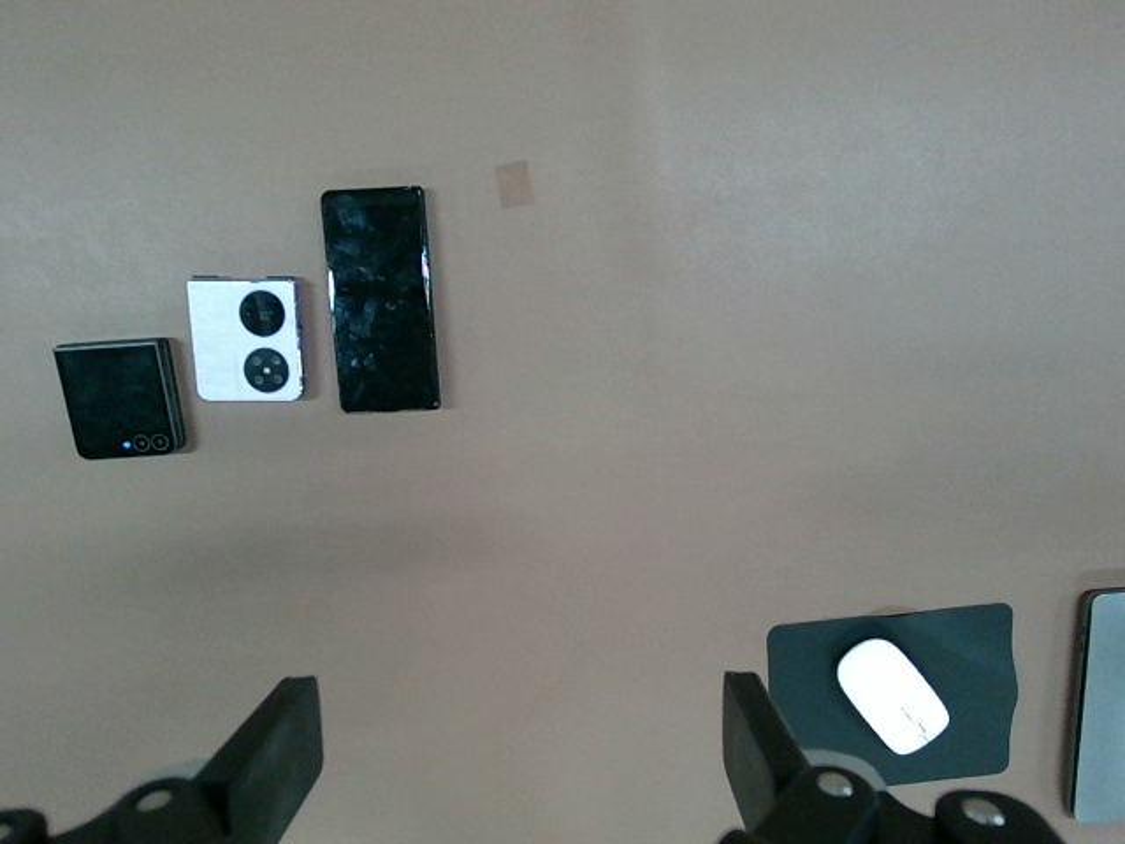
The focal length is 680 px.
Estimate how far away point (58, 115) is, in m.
0.456
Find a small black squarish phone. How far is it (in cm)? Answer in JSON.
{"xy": [120, 398], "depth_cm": 48.3}
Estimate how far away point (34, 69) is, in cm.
45.0
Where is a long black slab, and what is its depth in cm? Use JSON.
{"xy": [378, 298], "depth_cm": 48.3}
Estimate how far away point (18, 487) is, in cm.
50.5
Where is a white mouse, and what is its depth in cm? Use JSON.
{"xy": [892, 695], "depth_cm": 54.5}
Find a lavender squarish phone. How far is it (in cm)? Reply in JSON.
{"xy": [246, 340], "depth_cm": 47.8}
